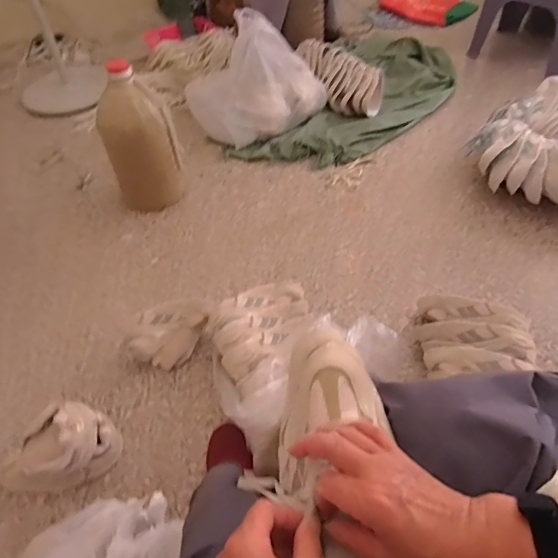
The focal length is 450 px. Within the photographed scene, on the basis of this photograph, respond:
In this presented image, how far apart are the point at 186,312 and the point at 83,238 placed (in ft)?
1.71

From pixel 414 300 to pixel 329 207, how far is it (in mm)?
385

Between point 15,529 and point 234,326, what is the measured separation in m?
0.53

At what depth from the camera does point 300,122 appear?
4.965ft

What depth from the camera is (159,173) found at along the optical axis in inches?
48.58

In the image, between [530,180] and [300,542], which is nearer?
[300,542]

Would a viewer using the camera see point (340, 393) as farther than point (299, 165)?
No

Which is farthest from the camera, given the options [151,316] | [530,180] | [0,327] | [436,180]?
[436,180]

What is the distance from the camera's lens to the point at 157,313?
94.3 centimetres

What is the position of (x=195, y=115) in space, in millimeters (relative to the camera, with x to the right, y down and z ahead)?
(-295, -577, 1590)

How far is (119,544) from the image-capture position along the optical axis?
586mm

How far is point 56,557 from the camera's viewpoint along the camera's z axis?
57.0 cm

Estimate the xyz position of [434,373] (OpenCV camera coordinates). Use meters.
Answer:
(0.301, 0.184, 0.874)

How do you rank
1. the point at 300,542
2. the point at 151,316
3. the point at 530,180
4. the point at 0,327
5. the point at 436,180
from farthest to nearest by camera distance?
the point at 436,180 → the point at 530,180 → the point at 0,327 → the point at 151,316 → the point at 300,542

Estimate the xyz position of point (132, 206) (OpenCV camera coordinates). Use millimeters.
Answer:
(-423, -209, 1293)

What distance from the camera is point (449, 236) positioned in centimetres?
120.8

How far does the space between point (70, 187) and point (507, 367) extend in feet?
4.28

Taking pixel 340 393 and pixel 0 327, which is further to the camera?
pixel 0 327

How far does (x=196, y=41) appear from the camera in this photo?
170.7 cm

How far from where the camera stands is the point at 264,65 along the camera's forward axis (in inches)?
57.76

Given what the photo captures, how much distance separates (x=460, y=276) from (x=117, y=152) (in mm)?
920

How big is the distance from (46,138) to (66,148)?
13.0 centimetres

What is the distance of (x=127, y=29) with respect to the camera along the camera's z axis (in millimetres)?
2306
